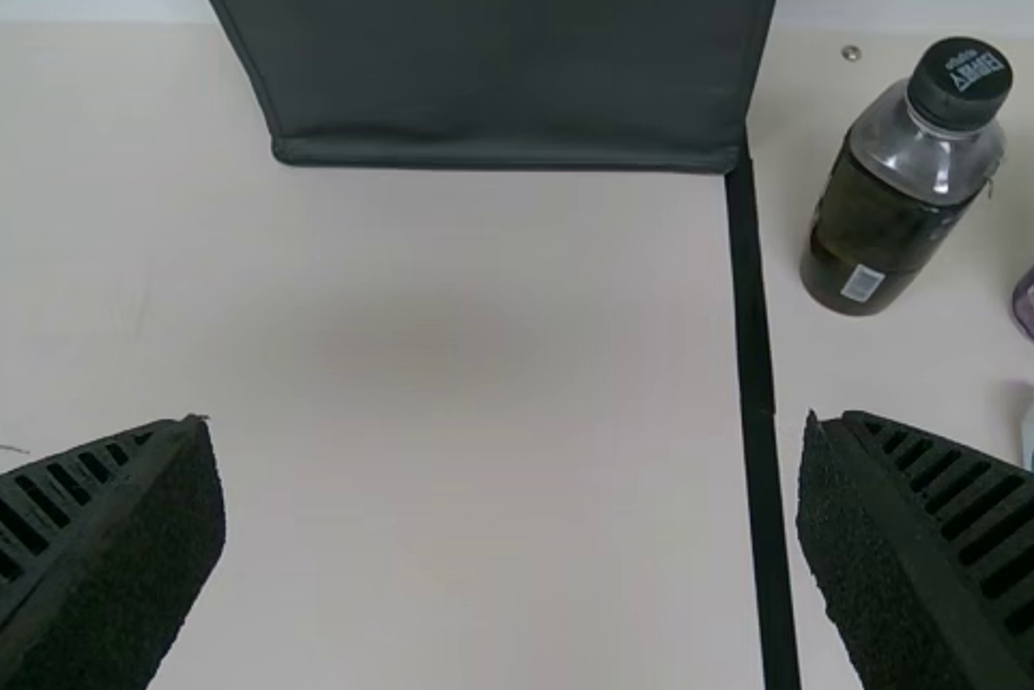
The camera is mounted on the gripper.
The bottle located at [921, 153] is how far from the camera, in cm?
~39.3 centimetres
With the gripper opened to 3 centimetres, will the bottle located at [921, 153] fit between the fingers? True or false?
False
